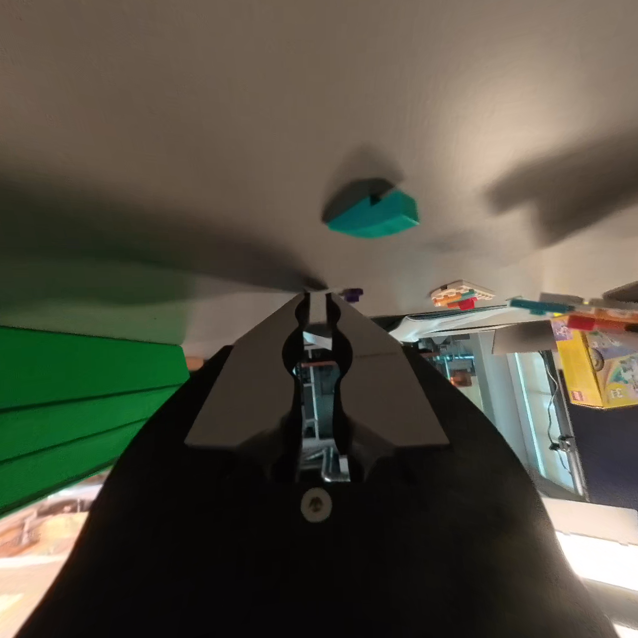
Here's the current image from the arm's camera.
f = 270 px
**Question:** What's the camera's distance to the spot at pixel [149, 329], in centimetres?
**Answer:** The distance from the camera to the spot at pixel [149, 329] is 22.3 cm.

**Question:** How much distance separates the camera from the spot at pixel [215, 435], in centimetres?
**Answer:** The spot at pixel [215, 435] sits 6.7 cm from the camera.

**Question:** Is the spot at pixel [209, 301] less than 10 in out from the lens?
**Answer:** Yes

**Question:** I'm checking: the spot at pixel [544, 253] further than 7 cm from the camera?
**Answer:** Yes

